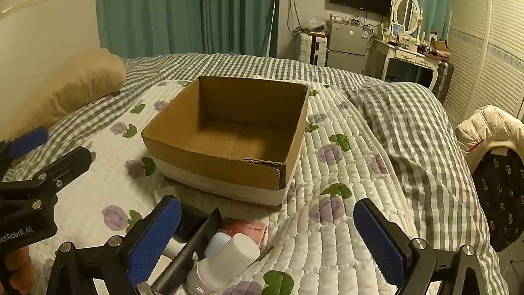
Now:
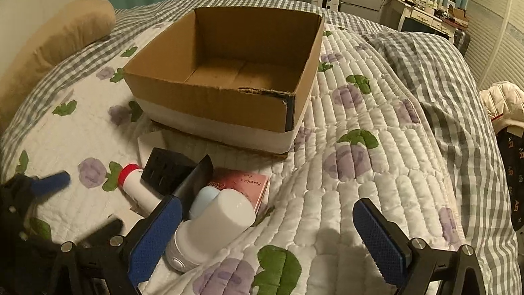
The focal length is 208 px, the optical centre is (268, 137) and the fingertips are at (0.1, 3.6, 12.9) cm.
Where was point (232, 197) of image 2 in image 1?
[243, 238]
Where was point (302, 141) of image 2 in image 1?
[293, 195]
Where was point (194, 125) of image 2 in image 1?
[203, 183]
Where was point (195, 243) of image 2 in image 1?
[214, 274]
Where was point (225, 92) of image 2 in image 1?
[231, 161]
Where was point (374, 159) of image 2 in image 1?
[347, 206]
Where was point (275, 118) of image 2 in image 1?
[270, 180]
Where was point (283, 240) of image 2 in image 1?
[280, 267]
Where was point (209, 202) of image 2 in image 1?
[223, 245]
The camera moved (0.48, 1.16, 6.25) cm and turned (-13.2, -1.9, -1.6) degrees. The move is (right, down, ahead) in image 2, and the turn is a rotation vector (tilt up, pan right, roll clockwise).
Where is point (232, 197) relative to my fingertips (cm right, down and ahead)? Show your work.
Match in image 1: (243, 238)
Lens distortion: too large to triangulate
Depth by eye: about 14.8 cm
Right of the camera = (x - centre x) * depth / focal length = (232 - 268) * 14.8 / 208 = -2.6 cm
Down from the camera = (y - centre y) * depth / focal length = (197 - 137) * 14.8 / 208 = 4.3 cm
From the fingertips = (right, down, depth) - fingertips = (-2.6, 4.3, 14.8) - (0.1, 3.6, 12.9) = (-2.7, 0.7, 1.9) cm
Between the fingers? no
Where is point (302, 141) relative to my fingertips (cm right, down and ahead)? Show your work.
Match in image 1: (293, 195)
Lens distortion: small
Without the rotation = (293, 195) rotated by (13.2, 1.9, 1.6) degrees = (298, 147)
Shift in y = 147 - 141 = 6 px, too small to triangulate
Depth by eye: about 26.6 cm
Right of the camera = (x - centre x) * depth / focal length = (302 - 268) * 26.6 / 208 = 4.3 cm
Down from the camera = (y - centre y) * depth / focal length = (141 - 137) * 26.6 / 208 = 0.5 cm
From the fingertips = (right, down, depth) - fingertips = (4.3, 0.5, 26.6) - (0.1, 3.6, 12.9) = (4.2, -3.1, 13.7) cm
Between the fingers? no
